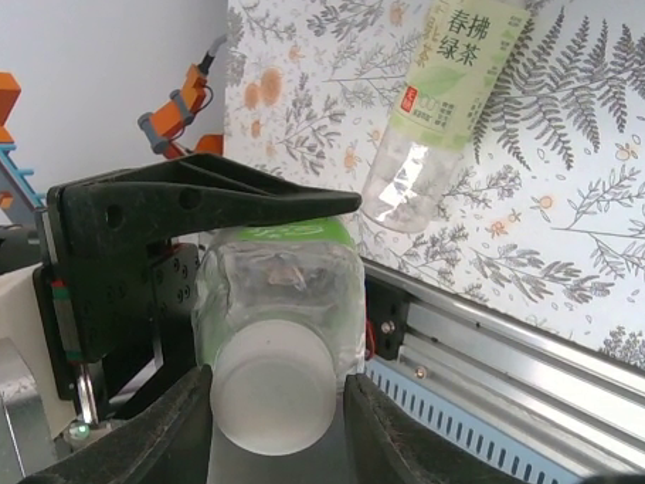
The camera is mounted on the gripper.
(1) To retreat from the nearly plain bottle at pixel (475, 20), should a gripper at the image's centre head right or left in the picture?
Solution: left
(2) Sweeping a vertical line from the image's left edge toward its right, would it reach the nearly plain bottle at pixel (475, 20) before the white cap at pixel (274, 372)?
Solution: no
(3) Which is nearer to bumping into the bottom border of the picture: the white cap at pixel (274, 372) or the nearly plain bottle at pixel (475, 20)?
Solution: the white cap
